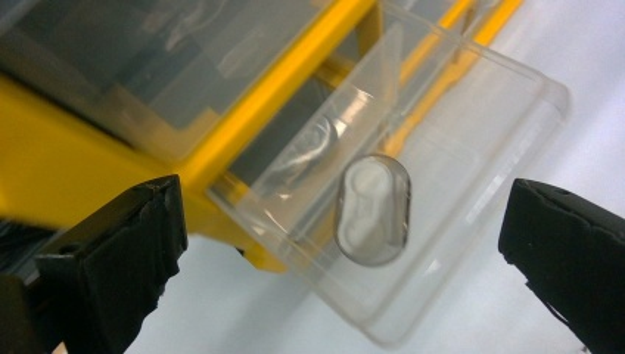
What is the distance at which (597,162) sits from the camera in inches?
11.12

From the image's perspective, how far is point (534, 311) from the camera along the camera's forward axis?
10.16 inches

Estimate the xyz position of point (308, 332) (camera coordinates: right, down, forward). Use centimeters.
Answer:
(-0.4, 14.1, 29.0)

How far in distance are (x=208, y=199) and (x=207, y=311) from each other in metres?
0.23

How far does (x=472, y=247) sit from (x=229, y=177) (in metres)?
0.24

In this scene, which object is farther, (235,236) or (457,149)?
(457,149)

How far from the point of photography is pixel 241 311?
308 mm

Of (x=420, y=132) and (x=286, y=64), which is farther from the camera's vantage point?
(x=420, y=132)

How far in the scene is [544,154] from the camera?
0.29 m

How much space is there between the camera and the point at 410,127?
0.32m

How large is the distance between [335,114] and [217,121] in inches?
2.15

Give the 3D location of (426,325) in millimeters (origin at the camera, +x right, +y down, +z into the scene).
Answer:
(97, 126, 272)

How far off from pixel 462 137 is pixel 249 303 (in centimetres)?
26.4

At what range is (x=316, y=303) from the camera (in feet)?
0.97

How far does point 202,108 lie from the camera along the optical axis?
0.12 metres

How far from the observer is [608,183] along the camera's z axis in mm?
276
